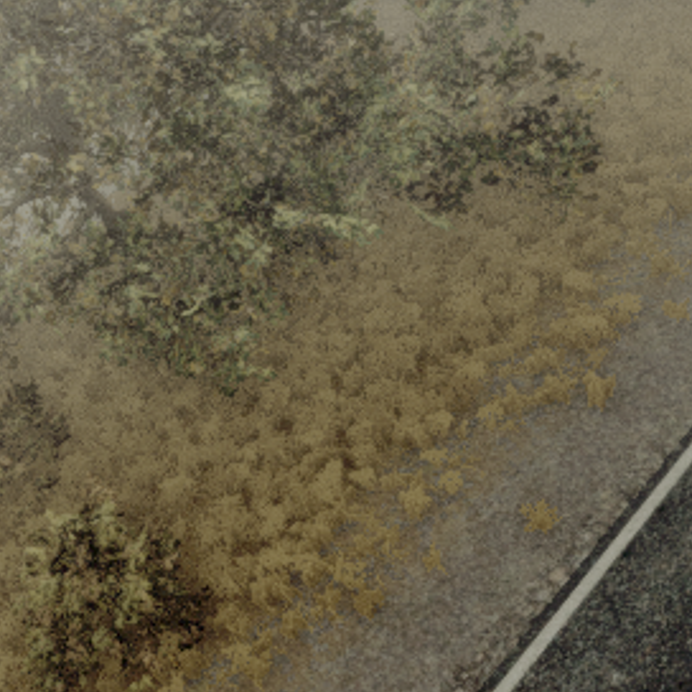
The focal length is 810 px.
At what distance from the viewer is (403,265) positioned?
18076 mm

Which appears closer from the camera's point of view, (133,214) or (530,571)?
(530,571)

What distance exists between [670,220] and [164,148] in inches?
378

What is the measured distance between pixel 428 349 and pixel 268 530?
16.4ft

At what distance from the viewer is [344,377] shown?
1529 centimetres

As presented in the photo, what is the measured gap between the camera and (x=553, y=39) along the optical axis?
25.0 metres

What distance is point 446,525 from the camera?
40.9 ft

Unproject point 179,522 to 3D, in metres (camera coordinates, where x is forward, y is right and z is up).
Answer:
(13.26, -2.86, -3.01)

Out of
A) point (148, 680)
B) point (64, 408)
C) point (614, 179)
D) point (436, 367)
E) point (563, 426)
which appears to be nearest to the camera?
point (148, 680)

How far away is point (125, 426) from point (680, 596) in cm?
1012

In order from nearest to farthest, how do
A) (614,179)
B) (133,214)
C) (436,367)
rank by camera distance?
1. (133,214)
2. (436,367)
3. (614,179)

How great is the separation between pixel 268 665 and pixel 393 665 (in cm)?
167

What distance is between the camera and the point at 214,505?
13.8 m

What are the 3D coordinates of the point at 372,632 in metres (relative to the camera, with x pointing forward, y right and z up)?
(11.25, 0.30, -4.00)

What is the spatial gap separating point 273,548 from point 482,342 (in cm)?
558

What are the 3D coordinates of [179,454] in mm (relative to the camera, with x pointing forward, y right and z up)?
(14325, -3078, -1990)

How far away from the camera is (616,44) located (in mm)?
23179

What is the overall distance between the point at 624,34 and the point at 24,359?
57.7ft

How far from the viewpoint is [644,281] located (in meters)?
15.9

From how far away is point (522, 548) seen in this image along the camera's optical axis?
11.9 metres

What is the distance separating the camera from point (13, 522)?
1391 centimetres

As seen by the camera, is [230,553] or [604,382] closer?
[230,553]

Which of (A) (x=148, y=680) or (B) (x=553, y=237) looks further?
(B) (x=553, y=237)
